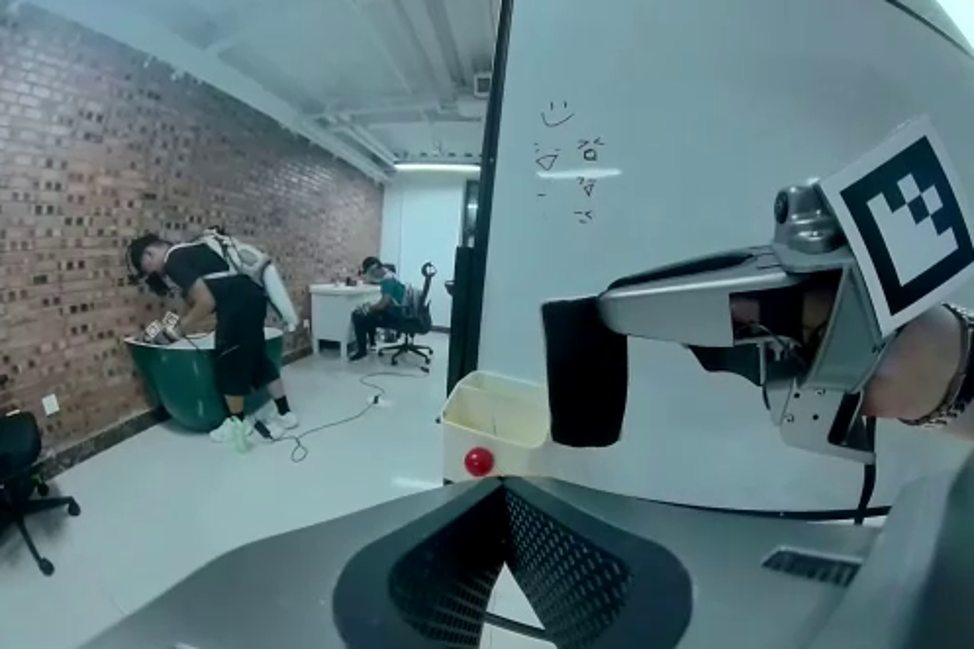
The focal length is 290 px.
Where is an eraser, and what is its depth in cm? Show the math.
Position in the image: (584, 373)
Endpoints: (548, 375), (628, 369)
Apparent span = sqrt((628 - 548)^2 + (375 - 369)^2) = 80 px
Actual span: about 5.2 cm
Depth = focal length * actual span / apparent span = 290 * 5.2 / 80 = 18.9 cm
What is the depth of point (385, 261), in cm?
393.8
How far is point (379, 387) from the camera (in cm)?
253.9
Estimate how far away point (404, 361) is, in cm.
325.7
